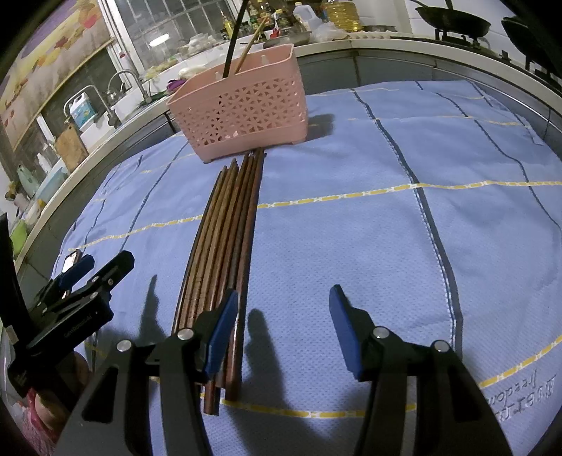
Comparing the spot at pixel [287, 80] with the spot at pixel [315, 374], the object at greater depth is the spot at pixel [287, 80].
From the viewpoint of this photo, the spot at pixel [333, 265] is 13.9 cm away.
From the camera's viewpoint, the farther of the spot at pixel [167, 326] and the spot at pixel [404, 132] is the spot at pixel [404, 132].
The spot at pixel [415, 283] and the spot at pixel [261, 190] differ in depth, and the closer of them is the spot at pixel [415, 283].
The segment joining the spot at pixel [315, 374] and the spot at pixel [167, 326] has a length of 11.7 cm.
